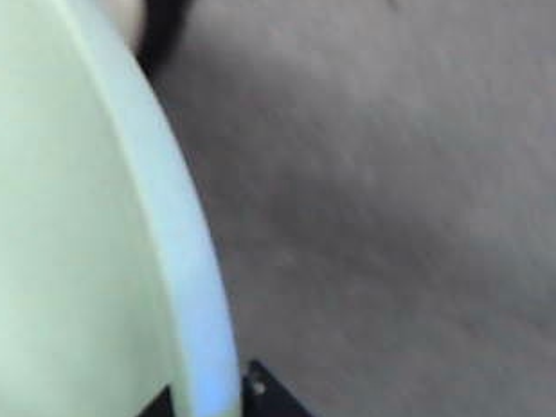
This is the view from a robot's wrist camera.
From where this photo was taken, how far away is the surface at (47, 319)?
[a] 12.8 inches [b] 6.8 inches
Answer: b
Which of the surface at (74, 193) and the surface at (434, 372) is the camera farther from?
[a] the surface at (74, 193) [b] the surface at (434, 372)
Answer: b
What's the depth of the surface at (179, 160) in this frame?
[a] 4.4 inches [b] 9.6 inches
Answer: a
What is the range offset of the surface at (346, 331) behind the surface at (108, 187)?
[a] 8.1 inches [b] 5.7 inches [c] 11.5 inches [d] 16.4 inches
Answer: a
